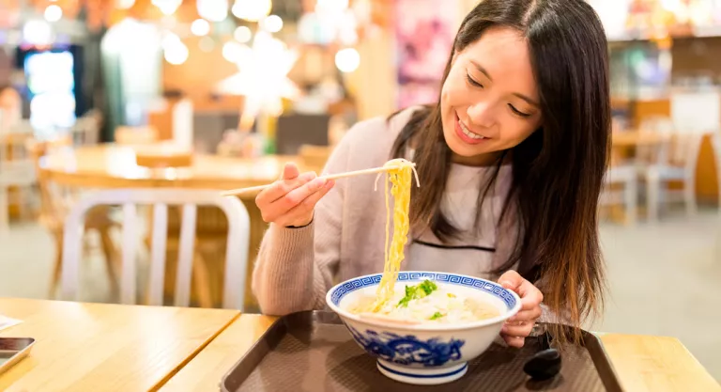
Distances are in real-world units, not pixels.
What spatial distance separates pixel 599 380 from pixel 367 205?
0.72 m

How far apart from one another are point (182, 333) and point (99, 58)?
1087cm

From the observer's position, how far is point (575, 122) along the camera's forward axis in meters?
1.30

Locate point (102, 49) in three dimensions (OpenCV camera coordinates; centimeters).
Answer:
(-424, -241, 1099)

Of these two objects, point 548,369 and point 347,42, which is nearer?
point 548,369

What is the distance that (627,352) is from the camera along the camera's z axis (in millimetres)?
1186

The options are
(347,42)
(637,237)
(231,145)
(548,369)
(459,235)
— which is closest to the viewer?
(548,369)

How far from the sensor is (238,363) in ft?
3.37

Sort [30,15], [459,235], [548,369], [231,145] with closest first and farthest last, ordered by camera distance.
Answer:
[548,369]
[459,235]
[231,145]
[30,15]

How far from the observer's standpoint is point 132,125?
36.4 feet

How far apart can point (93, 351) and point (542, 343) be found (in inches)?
30.9

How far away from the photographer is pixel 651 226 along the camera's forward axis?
6746 mm

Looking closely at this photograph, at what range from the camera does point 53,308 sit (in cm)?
140

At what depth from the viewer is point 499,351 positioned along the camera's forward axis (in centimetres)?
114

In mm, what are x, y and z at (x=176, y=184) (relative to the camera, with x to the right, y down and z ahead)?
(-953, -59, 3467)

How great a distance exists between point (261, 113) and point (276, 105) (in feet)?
0.83

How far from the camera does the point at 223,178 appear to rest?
3441 millimetres

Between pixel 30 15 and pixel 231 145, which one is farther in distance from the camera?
pixel 30 15

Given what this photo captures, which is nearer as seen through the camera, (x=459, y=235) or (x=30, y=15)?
(x=459, y=235)

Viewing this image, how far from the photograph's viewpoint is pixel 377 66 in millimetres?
7469

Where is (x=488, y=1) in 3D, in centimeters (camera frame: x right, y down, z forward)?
(26, -40, 136)

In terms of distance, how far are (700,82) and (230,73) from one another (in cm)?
670

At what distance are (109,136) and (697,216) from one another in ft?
29.0
